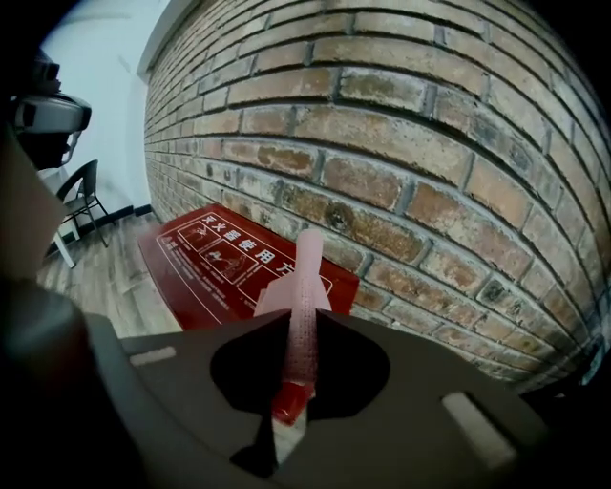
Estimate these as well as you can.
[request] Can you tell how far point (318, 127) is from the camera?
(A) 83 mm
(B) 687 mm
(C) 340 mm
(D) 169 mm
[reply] D
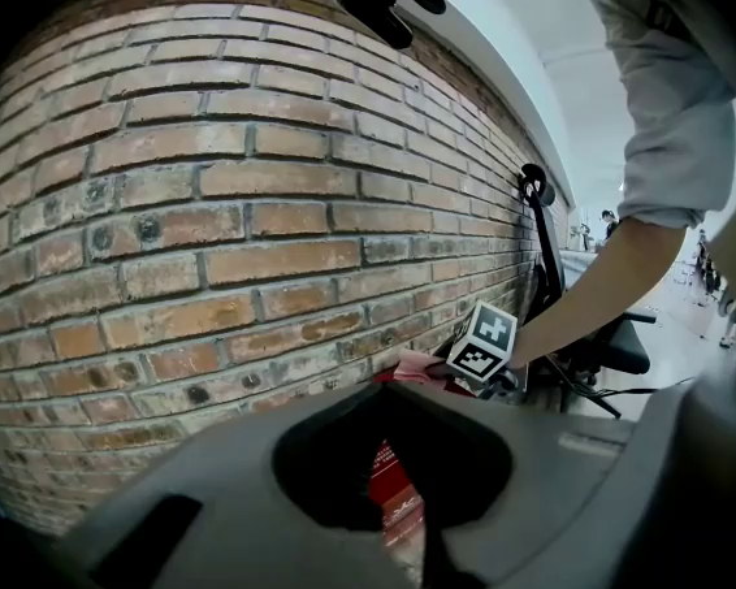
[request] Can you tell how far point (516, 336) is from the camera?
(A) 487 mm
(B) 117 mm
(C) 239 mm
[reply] C
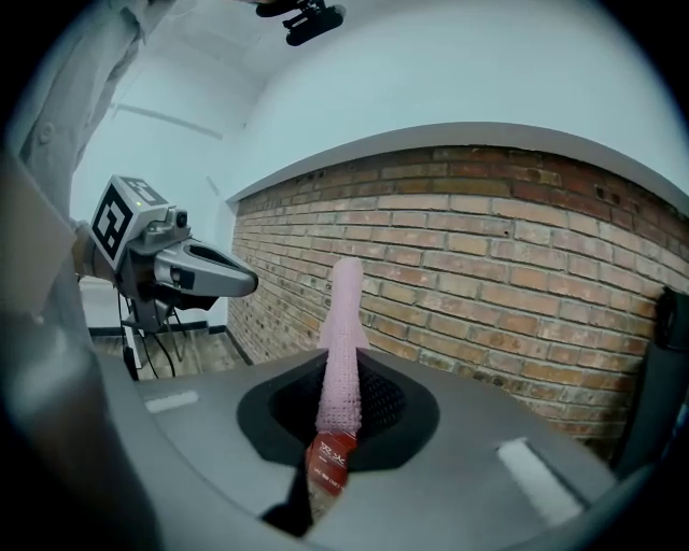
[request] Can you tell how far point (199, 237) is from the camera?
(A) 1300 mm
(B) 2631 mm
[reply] A
